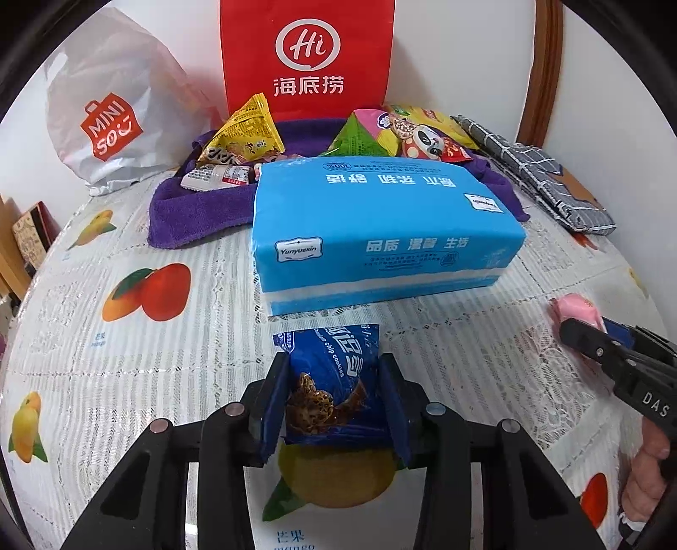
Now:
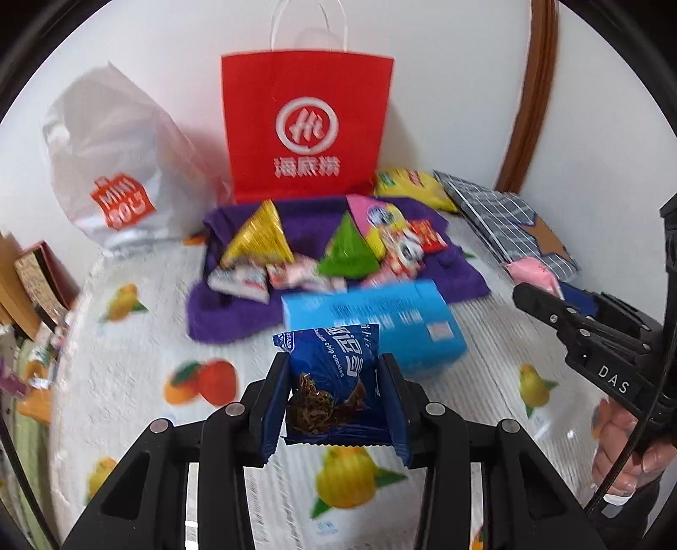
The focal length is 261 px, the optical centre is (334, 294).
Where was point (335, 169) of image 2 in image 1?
[339, 86]
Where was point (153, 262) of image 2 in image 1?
[136, 189]
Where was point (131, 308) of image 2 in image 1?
[101, 230]
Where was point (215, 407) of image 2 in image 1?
[153, 321]
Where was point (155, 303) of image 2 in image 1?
[126, 221]
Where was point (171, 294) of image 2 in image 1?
[144, 211]
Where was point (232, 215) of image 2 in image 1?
hidden
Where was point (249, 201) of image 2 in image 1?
hidden
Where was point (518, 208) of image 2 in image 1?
[543, 158]
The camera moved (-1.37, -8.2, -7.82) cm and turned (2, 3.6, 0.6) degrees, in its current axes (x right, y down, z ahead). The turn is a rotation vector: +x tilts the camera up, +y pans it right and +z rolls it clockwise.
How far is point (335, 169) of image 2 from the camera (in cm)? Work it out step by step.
Same point in image 1: (339, 86)
Lens distortion: too large to triangulate
Depth by eye ≈ 36.0 cm
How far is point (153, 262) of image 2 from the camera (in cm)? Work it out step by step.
Same point in image 1: (136, 189)
Lens distortion: too large to triangulate
Depth by eye ≈ 32.0 cm
